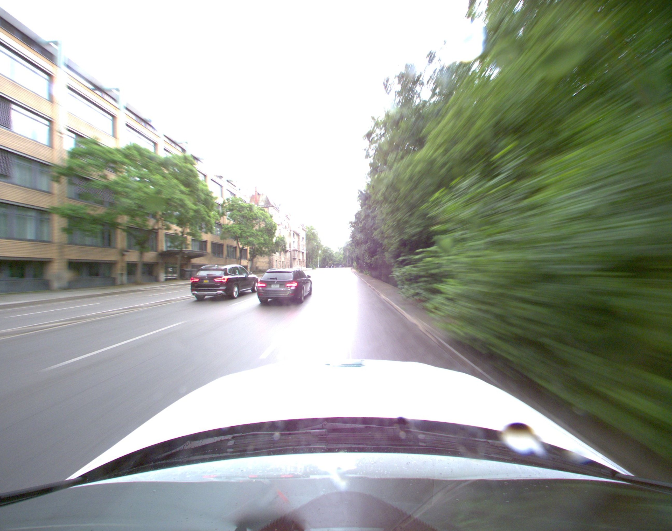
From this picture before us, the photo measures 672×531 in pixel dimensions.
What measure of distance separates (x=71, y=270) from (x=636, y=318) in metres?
35.8

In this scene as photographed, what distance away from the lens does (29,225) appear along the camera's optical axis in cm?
2106

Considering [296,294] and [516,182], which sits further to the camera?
[296,294]

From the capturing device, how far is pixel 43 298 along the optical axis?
53.6 ft

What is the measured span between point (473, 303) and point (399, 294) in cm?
769

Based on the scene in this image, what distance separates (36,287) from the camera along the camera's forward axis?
21.0 m

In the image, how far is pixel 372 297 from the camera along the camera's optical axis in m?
11.7

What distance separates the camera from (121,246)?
28545 mm

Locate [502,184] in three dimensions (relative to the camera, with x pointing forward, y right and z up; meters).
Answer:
(3.76, 2.42, 1.17)

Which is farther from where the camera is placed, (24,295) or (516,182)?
(24,295)

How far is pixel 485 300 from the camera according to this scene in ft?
10.2

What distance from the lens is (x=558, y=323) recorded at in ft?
8.17

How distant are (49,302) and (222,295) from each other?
37.6 ft

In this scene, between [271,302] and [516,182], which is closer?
[516,182]

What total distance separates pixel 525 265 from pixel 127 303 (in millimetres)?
14705

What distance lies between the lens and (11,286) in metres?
19.4

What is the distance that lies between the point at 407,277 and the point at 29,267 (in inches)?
1213

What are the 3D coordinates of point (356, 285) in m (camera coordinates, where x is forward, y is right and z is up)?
(18.86, 1.16, -1.56)

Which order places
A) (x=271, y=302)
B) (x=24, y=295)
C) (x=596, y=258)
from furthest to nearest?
(x=24, y=295) > (x=271, y=302) > (x=596, y=258)

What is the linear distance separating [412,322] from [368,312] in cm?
197

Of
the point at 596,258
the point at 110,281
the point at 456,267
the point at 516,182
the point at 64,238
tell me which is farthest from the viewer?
the point at 110,281

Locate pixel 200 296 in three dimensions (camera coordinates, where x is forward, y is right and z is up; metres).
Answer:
(10.54, -5.86, -1.35)

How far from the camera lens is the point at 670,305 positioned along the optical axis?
5.10 feet
